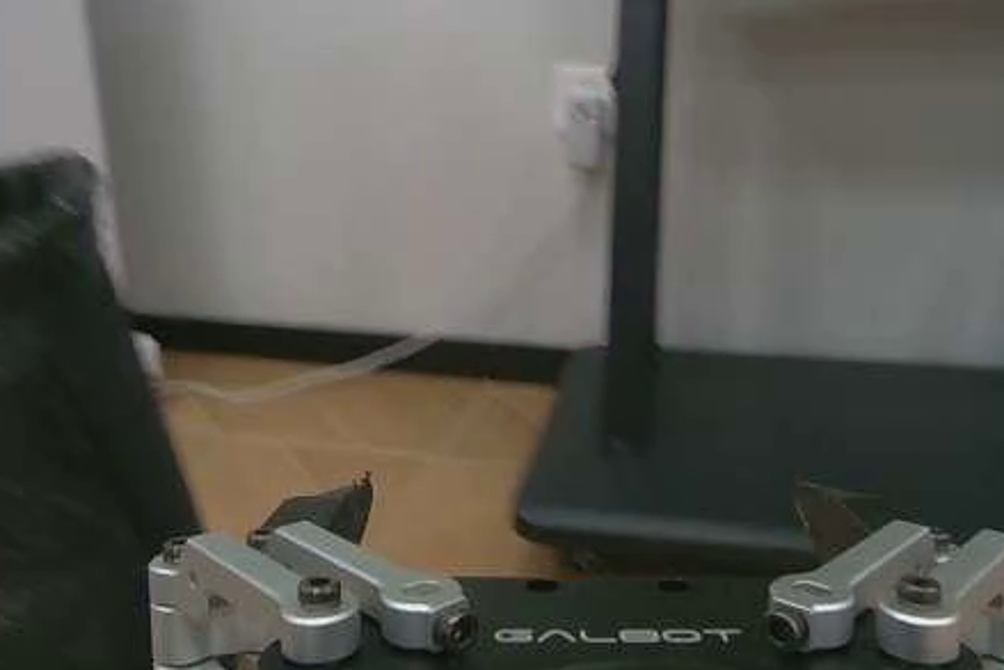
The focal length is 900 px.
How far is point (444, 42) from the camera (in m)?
1.16
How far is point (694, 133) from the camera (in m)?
1.12
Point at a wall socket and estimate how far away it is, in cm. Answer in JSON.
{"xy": [582, 83], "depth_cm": 112.5}
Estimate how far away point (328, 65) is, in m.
1.20
